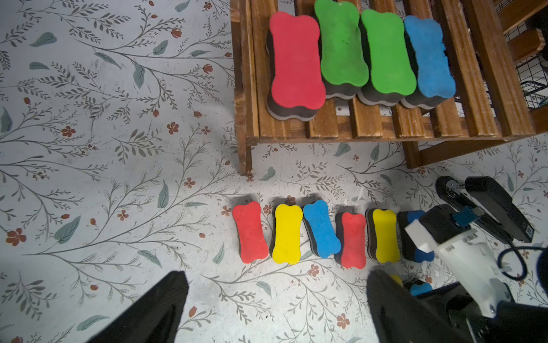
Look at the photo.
how much left or right till im lined up with the blue eraser at 326,243
(Unit: centimeters) Digits only. Positive means right. 7.2
The blue eraser at 326,243: how far in front of the fingers, along the direction the hand points? (Unit: centimeters) Digits only. 13.1
how far forward must the claw go to be level with the red eraser at 246,213
(Unit: centimeters) Digits only. 13.9
Sideways move to line up with the red eraser at 246,213, please. (Unit: centimeters) Digits only. Use signs: + is right. -3.6
